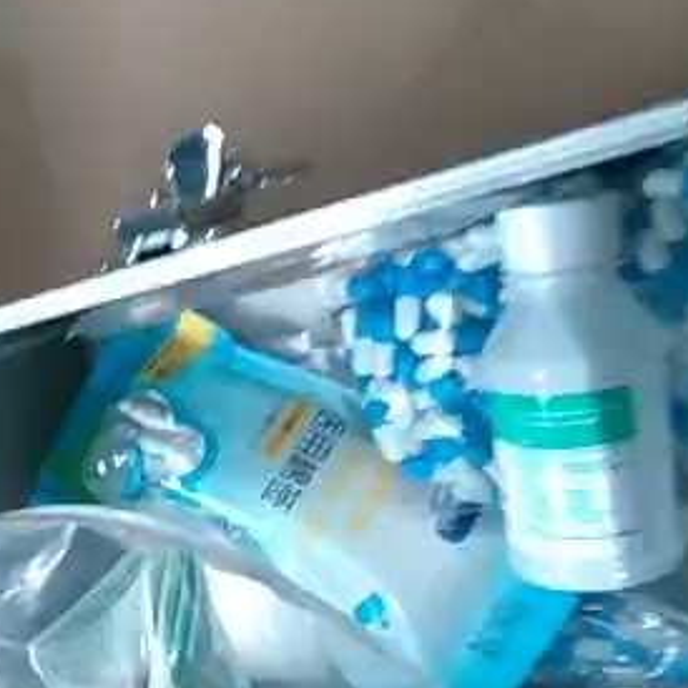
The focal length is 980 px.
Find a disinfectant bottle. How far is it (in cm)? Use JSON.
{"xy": [578, 360], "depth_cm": 23.6}
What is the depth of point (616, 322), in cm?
23.9
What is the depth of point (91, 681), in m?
0.135
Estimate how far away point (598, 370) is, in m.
0.235
